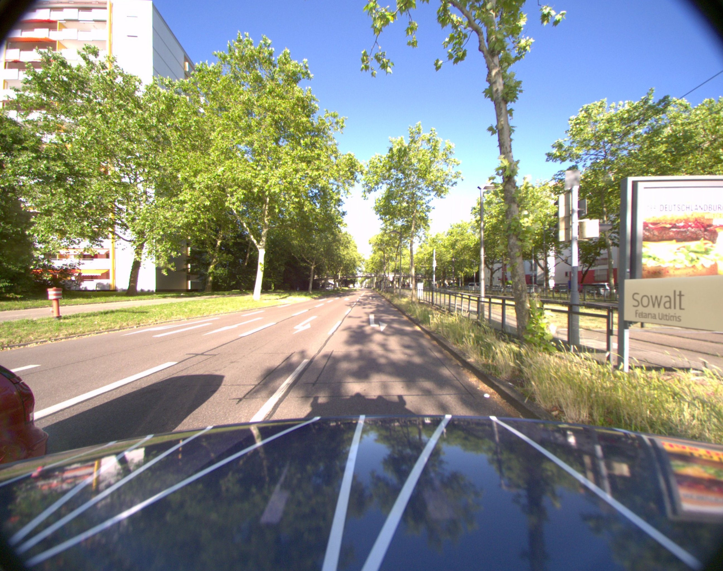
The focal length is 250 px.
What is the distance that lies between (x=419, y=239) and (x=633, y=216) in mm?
27106

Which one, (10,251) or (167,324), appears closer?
(167,324)

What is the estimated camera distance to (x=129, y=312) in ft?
41.8

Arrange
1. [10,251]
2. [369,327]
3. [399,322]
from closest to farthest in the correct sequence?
[369,327] < [399,322] < [10,251]

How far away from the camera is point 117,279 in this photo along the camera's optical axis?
3447 centimetres

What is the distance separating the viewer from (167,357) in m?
6.55

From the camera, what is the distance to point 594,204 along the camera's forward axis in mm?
20202

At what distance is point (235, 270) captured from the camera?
37.5 m

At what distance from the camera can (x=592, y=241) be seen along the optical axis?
5.34 metres

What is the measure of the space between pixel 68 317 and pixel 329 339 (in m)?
12.1

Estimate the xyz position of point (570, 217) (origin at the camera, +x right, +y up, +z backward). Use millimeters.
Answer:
(4621, 1573, -5642)

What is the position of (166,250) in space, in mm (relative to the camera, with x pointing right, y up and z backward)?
(-13101, 2516, -16943)

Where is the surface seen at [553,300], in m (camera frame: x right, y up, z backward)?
(13.69, -0.88, -18.27)

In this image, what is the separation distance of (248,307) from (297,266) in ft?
136

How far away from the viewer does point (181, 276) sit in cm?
4036

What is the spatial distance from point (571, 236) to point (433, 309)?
7.64 metres

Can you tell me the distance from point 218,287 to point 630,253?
3994 centimetres

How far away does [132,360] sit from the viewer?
252 inches

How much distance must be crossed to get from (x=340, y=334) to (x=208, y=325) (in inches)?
281

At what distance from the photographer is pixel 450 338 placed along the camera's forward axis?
6.12 meters

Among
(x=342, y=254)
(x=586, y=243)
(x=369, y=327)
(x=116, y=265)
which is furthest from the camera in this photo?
(x=342, y=254)

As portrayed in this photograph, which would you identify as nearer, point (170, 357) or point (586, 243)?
point (586, 243)

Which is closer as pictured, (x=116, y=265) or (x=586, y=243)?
(x=586, y=243)
